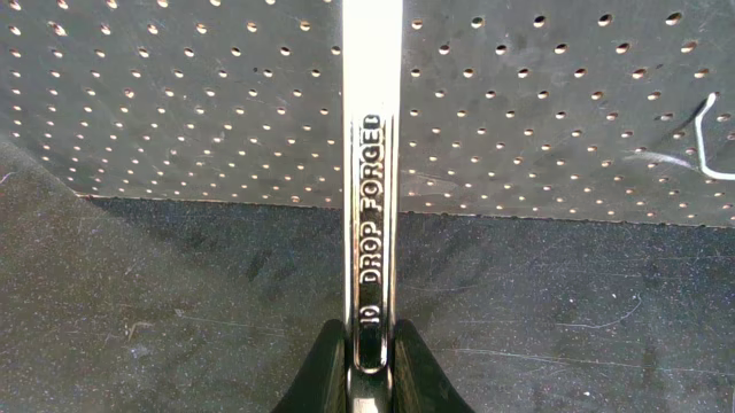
Q1. Does the spot at [489, 52] appear deeper in the image than the wrench shaft at pixel [370, 172]?
A. Yes B. No
A1. A. Yes

Q2. how far is the wrench shaft at pixel [370, 172] from the spot at [627, 287] in real life
A. 129 millimeters B. 259 millimeters C. 64 millimeters
A2. B. 259 millimeters

Q3. At what distance from the camera does the spot at [449, 205] appear?
A. 458 millimeters B. 282 millimeters
A3. B. 282 millimeters

